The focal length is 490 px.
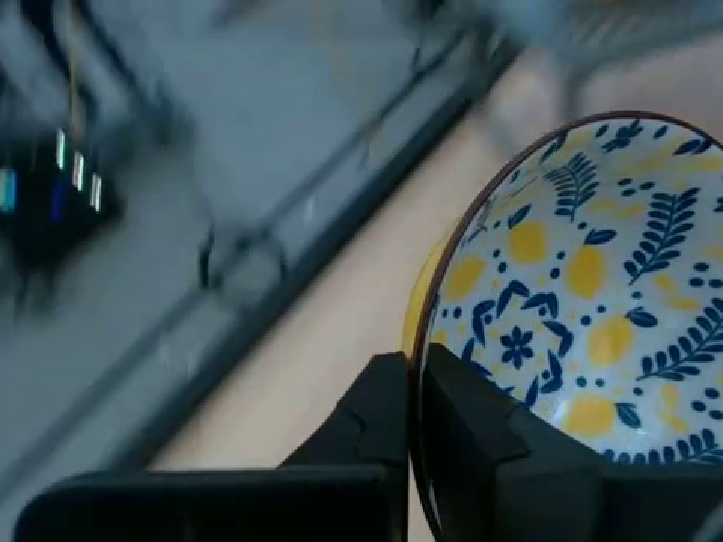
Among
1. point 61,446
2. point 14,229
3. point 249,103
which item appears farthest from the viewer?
point 249,103

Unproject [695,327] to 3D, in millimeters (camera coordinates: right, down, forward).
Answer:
(100, 17, 144)

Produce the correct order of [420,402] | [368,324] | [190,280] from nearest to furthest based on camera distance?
[420,402] → [368,324] → [190,280]

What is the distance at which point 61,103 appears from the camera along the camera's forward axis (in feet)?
7.96

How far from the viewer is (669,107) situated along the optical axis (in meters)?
0.43

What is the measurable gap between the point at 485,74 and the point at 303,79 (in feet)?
7.75

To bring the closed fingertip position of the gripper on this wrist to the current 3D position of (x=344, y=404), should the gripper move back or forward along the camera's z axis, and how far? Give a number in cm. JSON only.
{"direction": "back", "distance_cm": 3.3}

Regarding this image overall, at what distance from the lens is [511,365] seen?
5.55 inches

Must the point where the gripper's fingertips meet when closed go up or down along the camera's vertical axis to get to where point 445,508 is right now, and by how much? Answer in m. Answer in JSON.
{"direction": "down", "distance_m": 0.019}

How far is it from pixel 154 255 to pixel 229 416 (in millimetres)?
1848

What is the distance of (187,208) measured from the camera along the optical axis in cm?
216.6

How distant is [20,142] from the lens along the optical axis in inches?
85.73

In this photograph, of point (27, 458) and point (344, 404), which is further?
point (27, 458)

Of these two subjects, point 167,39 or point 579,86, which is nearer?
point 579,86

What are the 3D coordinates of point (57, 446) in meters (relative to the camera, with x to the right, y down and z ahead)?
(-0.935, 0.541, 1.481)

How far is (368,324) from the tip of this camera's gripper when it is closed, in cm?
24.6

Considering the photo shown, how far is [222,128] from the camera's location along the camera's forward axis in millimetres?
2569

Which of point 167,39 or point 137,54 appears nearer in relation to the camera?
point 137,54

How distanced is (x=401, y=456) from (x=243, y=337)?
326 mm

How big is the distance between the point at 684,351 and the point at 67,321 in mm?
2143

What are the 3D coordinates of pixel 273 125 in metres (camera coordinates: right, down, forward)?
(-0.440, -0.725, 2.436)

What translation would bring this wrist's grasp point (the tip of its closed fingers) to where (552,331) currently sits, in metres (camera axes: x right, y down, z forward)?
(0.048, -0.002, 0.037)

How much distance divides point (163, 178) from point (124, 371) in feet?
3.73

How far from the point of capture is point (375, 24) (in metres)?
2.92

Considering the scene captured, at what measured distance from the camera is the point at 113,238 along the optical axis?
2.18 meters

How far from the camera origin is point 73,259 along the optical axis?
2.17 meters

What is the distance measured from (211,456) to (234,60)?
3.22 m
